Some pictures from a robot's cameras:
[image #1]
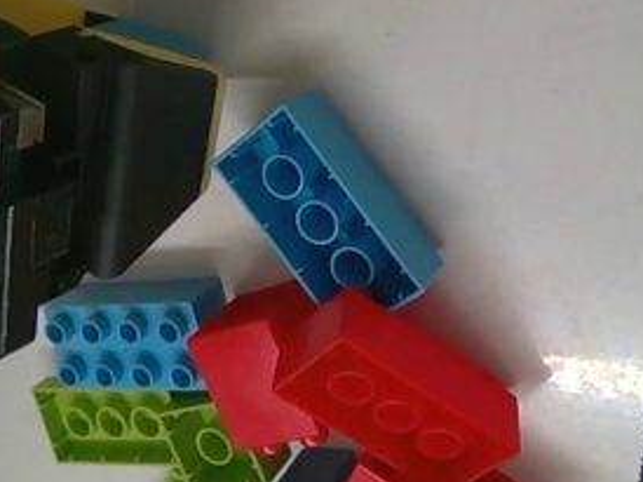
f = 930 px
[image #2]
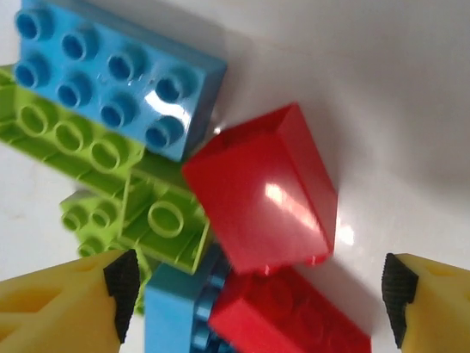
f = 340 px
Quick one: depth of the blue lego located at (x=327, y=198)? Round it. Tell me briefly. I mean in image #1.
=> 26 centimeters.
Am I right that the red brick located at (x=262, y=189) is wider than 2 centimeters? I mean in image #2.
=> yep
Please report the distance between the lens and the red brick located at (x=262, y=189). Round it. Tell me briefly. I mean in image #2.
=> The depth is 9 centimeters.
